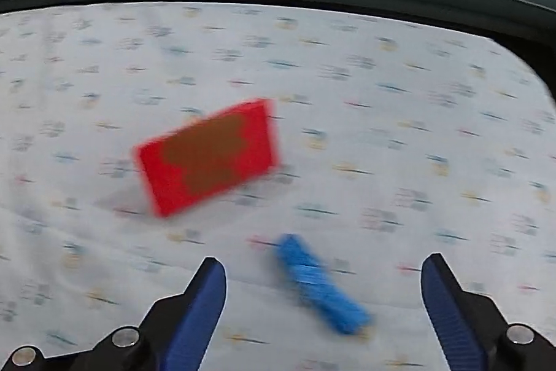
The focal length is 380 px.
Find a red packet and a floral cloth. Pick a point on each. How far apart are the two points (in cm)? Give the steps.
Red packet: at (226, 148), depth ≈ 22.7 cm
Floral cloth: at (38, 140), depth ≈ 24.2 cm
Gap across the image ≈ 17.0 cm
Depth gap = 24.2 - 22.7 = 1.5 cm
Total distance = √(gap across the image² + depth gap²) = √(17.0² + 1.5²) = 17.1 cm
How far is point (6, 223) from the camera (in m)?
0.204
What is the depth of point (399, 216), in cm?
25.4
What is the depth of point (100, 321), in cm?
18.8
